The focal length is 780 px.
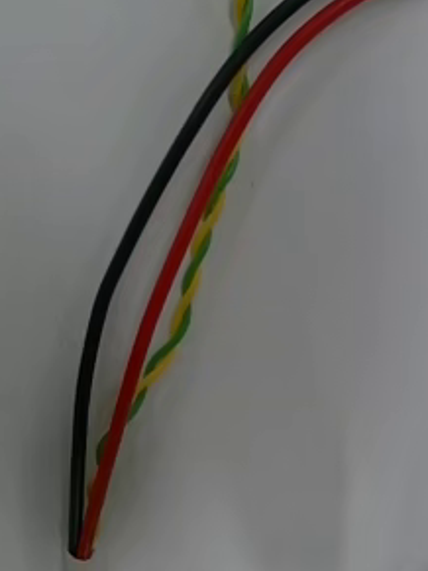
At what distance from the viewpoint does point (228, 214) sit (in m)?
0.100

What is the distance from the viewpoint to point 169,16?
3.64 inches

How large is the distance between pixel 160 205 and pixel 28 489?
4.6 centimetres

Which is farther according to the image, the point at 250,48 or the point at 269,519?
the point at 269,519

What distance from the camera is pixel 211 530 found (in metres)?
0.113

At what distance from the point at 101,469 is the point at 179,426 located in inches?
0.48

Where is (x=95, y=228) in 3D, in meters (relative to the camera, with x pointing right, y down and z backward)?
(-0.015, -0.007, -0.100)

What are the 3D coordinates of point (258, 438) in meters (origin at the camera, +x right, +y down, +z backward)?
(0.006, 0.021, -0.109)

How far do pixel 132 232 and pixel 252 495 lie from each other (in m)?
0.042

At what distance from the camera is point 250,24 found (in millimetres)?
93

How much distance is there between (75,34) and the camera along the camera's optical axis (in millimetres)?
93

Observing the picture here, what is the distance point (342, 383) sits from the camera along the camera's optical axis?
0.107 metres

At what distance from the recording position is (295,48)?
9.2 centimetres

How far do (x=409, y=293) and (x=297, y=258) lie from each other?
0.016 m

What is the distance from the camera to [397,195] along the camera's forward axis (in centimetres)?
10.0

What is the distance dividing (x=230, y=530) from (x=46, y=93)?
6.7 centimetres

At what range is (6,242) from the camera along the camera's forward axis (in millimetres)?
100

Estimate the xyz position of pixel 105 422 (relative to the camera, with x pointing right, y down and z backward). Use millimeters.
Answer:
(-15, 19, -107)
